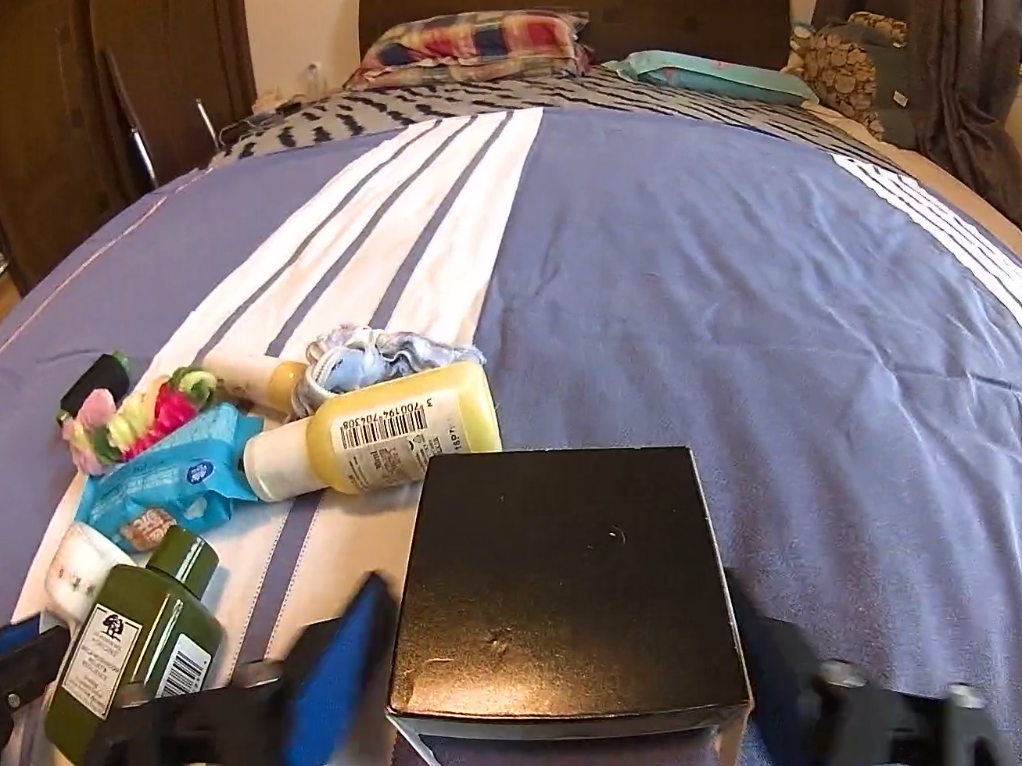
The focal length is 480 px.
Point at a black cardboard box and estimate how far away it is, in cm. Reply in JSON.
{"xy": [566, 598], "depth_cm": 9.5}
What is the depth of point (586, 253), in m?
0.240
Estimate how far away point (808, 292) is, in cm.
22.5
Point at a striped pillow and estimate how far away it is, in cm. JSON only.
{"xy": [475, 44], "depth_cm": 92.8}
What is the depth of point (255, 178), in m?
0.464
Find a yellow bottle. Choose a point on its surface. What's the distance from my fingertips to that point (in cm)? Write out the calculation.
Where the fingertips would meet: at (549, 587), depth: about 12.9 cm
Yellow bottle: at (374, 436), depth: about 12.7 cm
Forward = object depth - fingertip depth = 12.7 - 12.9 = -0.2 cm
Right of the fingertips: about -4.8 cm
Down from the fingertips: about -4.2 cm
Distance = sqrt(forward^2 + right^2 + down^2) = sqrt((-0.2)^2 + (-4.8)^2 + (-4.2)^2) = 6.4 cm
